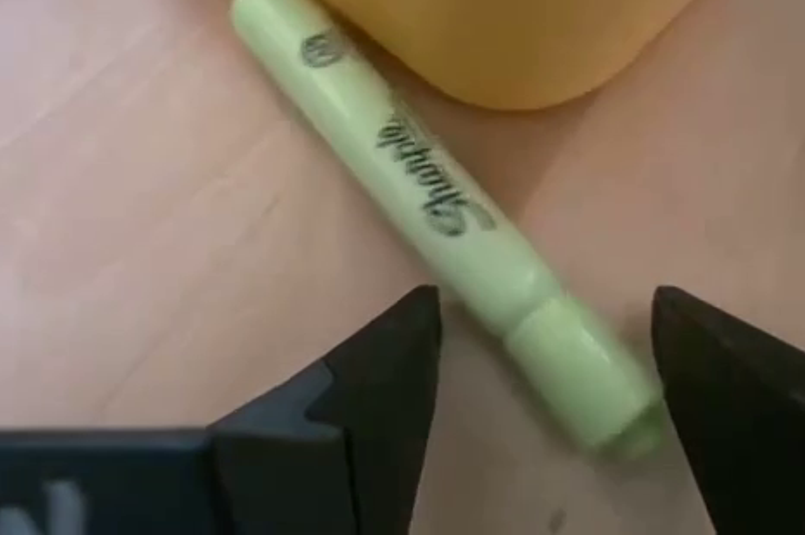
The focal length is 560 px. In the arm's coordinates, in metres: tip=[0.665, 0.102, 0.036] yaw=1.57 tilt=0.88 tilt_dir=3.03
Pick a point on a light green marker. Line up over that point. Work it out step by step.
Light green marker: pixel (434, 207)
Where the gripper would land: (539, 321)
Offset right in the image ≈ -0.022 m
Offset up in the image ≈ 0.016 m
Image right, in the arm's axes = (cos(yaw), sin(yaw)) = (cos(1.57), sin(1.57)) = (0.001, 1.000)
Image up, in the arm's axes = (-sin(yaw), cos(yaw)) = (-1.000, 0.001)
Move = offset right × image right + offset up × image up = -0.022 × (0.001, 1.000) + 0.016 × (-1.000, 0.001) = (-0.016, -0.022) m
New position = tip + move = (0.665, 0.102) + (-0.016, -0.022) = (0.649, 0.080) m
Distance to move = √((-0.016)² + (-0.022)²) = 0.027 m
Lined up to begin with (within 0.02 m)? 0.027 ≥ 0.02, so no
